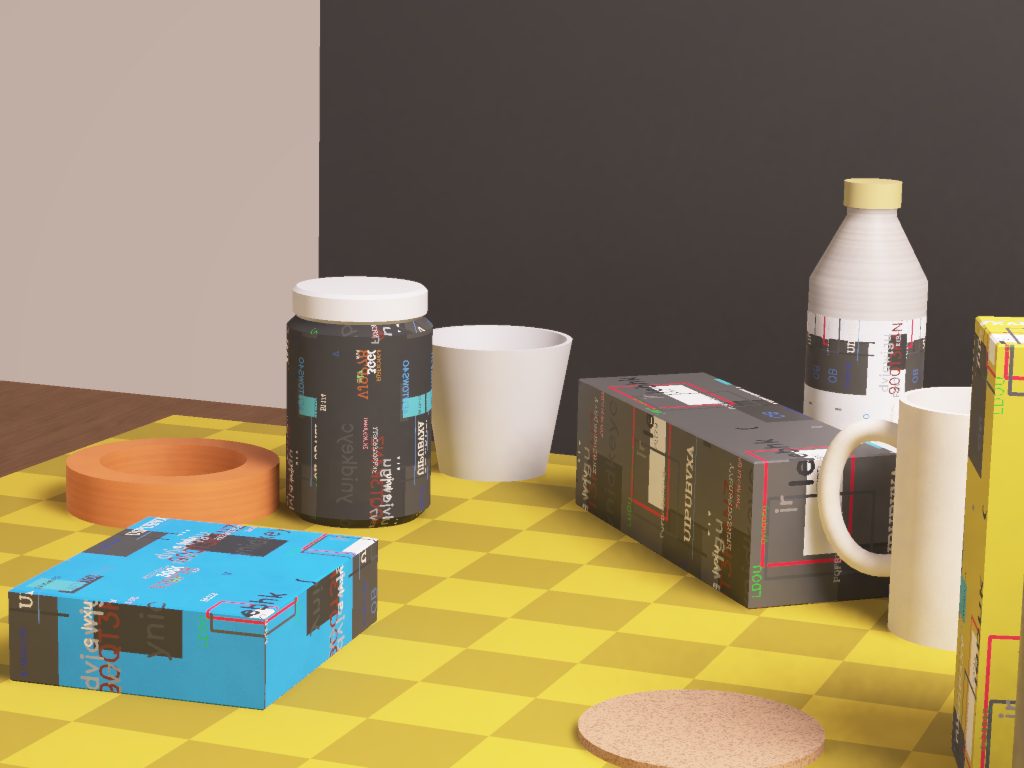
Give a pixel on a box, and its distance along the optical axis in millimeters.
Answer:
(194, 612), 919 millimeters

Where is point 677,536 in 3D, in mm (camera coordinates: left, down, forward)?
(-79, 73, 1139)

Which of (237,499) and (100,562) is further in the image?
(237,499)

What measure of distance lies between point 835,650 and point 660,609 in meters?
0.091

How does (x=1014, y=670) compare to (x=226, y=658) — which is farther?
(x=226, y=658)

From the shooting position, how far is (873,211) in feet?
4.077

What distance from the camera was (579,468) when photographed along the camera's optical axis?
4.110 feet

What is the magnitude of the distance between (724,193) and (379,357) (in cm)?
44.4

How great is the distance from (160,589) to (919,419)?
1.067 ft

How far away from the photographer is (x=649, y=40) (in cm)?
155.9

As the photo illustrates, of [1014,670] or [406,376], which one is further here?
[406,376]

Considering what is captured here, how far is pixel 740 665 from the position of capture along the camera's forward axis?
0.988 meters

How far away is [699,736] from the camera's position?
88.7 centimetres

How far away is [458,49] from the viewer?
5.277 feet

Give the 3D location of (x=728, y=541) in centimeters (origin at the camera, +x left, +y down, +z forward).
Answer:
(-9.9, 7.2, 108.6)

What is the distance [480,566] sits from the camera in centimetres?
113.4

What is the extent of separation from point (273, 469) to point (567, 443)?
0.433 meters

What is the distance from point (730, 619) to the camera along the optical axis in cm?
105.5
